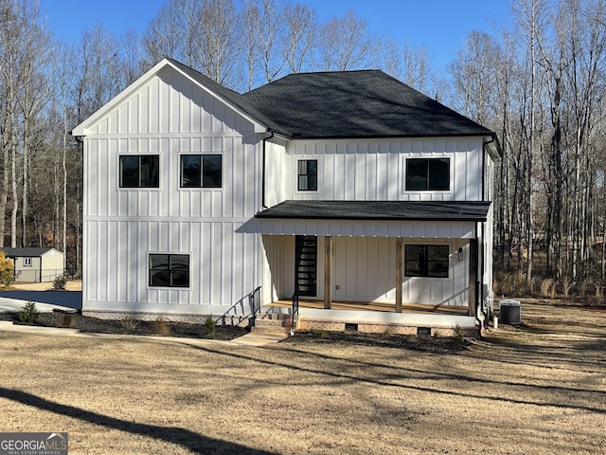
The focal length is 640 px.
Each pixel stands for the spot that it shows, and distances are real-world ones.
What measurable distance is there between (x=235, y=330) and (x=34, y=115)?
34.3m

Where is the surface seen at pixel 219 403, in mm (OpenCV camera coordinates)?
(-1351, 2831, 10312)

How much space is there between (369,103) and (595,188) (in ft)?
117

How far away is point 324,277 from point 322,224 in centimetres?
262

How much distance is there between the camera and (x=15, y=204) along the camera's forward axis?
133 feet

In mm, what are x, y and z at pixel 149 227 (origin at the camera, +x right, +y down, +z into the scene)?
(-4588, 14, 19078)

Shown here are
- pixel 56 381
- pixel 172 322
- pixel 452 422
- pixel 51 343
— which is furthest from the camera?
pixel 172 322

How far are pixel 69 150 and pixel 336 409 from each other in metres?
53.1

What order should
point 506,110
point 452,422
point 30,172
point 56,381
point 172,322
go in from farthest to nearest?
1. point 30,172
2. point 506,110
3. point 172,322
4. point 56,381
5. point 452,422

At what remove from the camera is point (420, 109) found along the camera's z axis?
20.9 meters

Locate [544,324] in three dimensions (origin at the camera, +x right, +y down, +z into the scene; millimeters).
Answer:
(7491, 3005, 19812)

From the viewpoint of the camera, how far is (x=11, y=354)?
14109 millimetres

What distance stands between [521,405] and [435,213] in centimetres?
754

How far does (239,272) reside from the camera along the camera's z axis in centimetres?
1848

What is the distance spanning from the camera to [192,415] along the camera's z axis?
953 centimetres

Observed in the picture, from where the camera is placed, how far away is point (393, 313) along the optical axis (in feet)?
57.6

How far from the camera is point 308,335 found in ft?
56.5

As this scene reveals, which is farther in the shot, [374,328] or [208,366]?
[374,328]

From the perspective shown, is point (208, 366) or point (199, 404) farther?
point (208, 366)

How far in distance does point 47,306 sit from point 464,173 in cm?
1426

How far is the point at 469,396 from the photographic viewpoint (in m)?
11.0

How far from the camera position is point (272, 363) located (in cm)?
1362

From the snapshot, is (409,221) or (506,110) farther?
(506,110)
